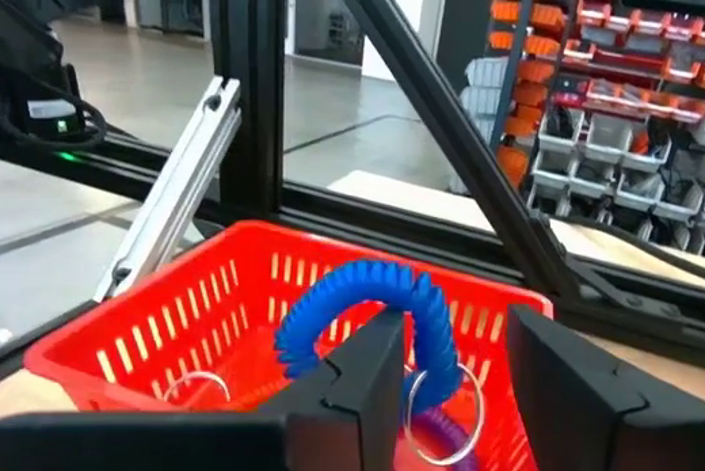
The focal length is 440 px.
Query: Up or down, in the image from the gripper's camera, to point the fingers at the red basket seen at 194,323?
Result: Down
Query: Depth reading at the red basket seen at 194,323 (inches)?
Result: 7.3 inches
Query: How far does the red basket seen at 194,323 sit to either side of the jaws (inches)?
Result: Left by 4.1 inches
